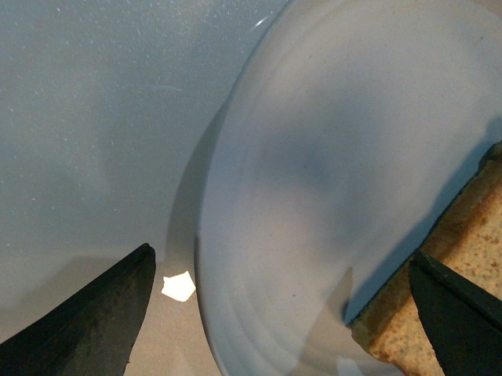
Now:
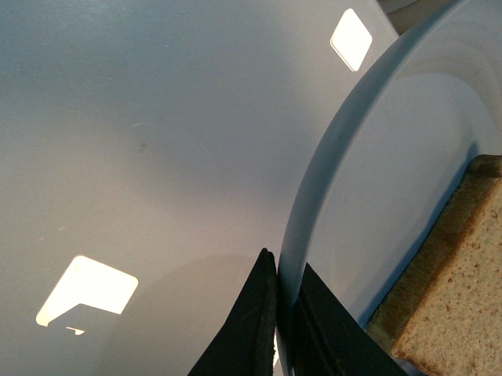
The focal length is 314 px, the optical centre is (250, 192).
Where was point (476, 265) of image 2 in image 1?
moved
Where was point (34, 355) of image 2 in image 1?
out of view
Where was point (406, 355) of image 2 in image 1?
moved
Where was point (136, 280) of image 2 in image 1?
out of view
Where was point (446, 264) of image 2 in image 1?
moved
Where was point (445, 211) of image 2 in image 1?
moved
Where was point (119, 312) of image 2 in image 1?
out of view
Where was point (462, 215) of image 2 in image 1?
moved
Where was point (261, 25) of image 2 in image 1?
out of view
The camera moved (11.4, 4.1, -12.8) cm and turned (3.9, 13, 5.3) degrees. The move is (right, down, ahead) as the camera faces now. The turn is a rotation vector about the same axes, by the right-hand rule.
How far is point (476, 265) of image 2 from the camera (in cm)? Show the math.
Same point in image 1: it moved, so can't triangulate
Estimated depth ≈ 14.2 cm
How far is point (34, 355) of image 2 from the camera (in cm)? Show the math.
Same point in image 1: out of view, so can't triangulate
Estimated depth ≈ 23.5 cm
